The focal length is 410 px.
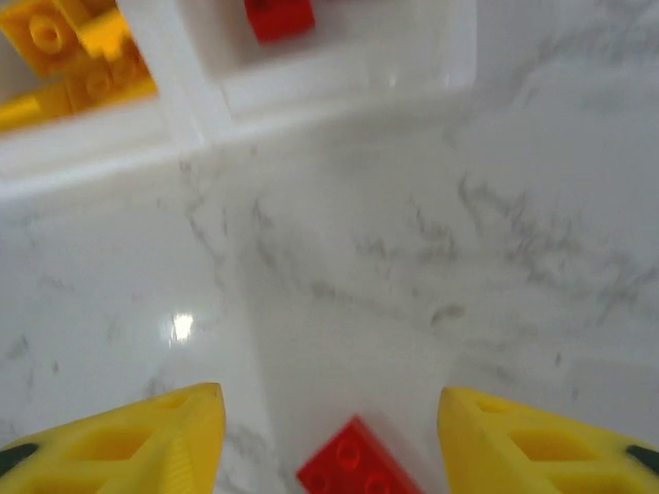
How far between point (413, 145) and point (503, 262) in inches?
2.76

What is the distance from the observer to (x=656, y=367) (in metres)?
0.162

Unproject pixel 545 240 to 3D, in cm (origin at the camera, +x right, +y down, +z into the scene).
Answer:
(9.6, -0.4, 17.9)

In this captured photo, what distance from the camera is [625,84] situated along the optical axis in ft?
0.609

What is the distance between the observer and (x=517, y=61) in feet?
0.646

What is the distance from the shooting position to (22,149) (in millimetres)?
187

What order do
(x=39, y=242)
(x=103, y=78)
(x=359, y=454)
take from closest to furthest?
(x=359, y=454) < (x=103, y=78) < (x=39, y=242)

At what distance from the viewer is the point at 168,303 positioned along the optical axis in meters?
0.207

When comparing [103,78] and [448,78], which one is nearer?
[448,78]

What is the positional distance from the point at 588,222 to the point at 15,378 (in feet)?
0.970

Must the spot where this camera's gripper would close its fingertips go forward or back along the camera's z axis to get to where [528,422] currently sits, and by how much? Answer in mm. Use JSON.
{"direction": "back", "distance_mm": 21}

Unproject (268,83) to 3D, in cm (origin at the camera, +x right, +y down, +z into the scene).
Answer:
(-2.6, -7.0, 17.0)

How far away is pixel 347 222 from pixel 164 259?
0.322ft

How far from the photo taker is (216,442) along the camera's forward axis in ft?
0.291

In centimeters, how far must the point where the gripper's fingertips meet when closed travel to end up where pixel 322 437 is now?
10.0

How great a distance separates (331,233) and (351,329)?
47mm

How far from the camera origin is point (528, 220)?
18.2cm

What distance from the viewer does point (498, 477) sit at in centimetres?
6.2

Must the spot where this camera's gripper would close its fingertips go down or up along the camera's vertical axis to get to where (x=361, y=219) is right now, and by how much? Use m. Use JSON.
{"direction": "up", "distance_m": 0.051}

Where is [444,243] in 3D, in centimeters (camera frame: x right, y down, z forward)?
(5.3, -0.3, 18.7)

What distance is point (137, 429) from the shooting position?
71 mm

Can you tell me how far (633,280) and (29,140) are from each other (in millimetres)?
275

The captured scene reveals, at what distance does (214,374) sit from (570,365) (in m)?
0.159

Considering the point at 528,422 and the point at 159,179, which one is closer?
the point at 528,422

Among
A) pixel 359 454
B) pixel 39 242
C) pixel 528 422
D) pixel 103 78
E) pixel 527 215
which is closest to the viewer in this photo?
pixel 528 422

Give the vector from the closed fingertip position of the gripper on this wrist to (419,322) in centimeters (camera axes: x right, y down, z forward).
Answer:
(4.0, -0.3, 8.9)
